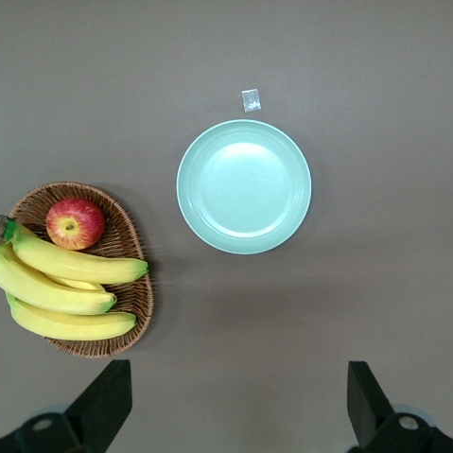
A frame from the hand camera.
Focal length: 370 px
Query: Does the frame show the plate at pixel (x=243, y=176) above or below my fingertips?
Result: above
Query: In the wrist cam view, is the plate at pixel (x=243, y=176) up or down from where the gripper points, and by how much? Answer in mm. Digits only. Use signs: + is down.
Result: -109
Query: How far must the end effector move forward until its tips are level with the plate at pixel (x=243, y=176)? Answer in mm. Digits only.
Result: 400
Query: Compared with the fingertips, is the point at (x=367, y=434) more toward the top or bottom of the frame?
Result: bottom
